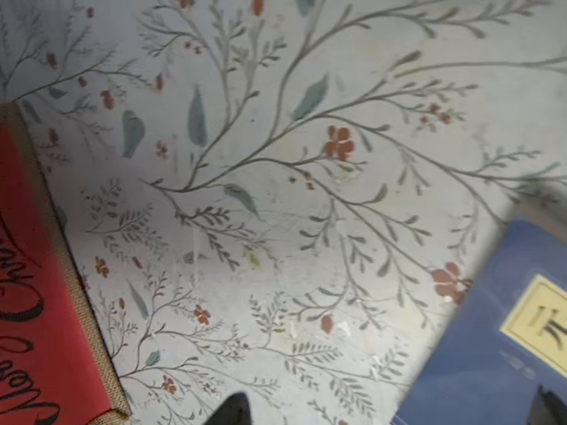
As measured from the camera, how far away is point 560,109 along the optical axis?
0.131m

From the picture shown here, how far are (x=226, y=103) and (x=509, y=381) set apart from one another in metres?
0.182

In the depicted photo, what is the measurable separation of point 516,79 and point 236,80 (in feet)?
0.450

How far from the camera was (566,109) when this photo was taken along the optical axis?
130 millimetres

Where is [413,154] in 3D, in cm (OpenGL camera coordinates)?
(5.4, 2.3, -17.5)

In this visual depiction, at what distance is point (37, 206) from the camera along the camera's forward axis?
1.278 feet

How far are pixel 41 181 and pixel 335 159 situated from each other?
27.2 centimetres

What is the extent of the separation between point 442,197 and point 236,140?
4.54 inches

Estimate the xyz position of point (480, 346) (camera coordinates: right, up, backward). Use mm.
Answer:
(82, -53, -173)

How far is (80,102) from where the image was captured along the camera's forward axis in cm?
32.1

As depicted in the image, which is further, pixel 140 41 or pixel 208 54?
pixel 140 41

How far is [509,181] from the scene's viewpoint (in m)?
0.151

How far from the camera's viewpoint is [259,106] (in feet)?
0.730

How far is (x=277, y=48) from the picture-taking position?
0.669ft

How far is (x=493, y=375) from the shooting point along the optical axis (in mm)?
173

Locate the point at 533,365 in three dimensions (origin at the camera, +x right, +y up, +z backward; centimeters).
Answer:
(9.9, -5.8, -16.0)

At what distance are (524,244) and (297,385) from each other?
0.564 ft

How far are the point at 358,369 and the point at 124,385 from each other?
249mm

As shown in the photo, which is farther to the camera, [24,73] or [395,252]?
[24,73]

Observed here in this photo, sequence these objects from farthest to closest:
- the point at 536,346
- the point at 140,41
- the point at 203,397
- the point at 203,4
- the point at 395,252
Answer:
1. the point at 203,397
2. the point at 140,41
3. the point at 203,4
4. the point at 395,252
5. the point at 536,346

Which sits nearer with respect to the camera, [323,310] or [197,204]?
[323,310]

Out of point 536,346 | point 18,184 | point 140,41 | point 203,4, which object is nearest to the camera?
point 536,346

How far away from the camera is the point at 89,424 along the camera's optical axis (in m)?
0.419
